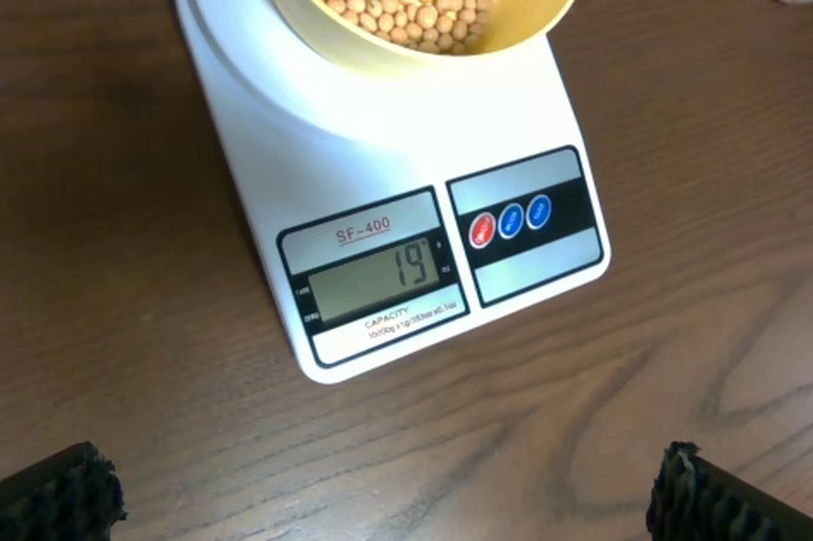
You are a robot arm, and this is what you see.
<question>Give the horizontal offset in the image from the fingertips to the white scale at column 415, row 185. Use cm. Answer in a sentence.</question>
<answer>Measured left/right from the fingertips, the white scale at column 415, row 185 sits 1.1 cm to the right.</answer>
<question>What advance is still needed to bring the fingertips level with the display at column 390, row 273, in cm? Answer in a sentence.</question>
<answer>The approach-axis offset between the TCP and the display at column 390, row 273 is 13.2 cm.</answer>
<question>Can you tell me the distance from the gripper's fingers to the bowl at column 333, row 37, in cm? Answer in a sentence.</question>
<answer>The separation between the fingertips and the bowl at column 333, row 37 measures 13.5 cm.</answer>
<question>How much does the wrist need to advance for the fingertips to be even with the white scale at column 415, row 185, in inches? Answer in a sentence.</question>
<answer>The white scale at column 415, row 185 lies ahead of the gripper tips, along the gripper axis, by 5.9 in.</answer>
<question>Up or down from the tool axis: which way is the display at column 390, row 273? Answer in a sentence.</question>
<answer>For pointing at the display at column 390, row 273, the required vertical shift in the gripper frame is down.</answer>
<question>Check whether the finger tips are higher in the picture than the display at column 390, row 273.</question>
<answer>No.</answer>
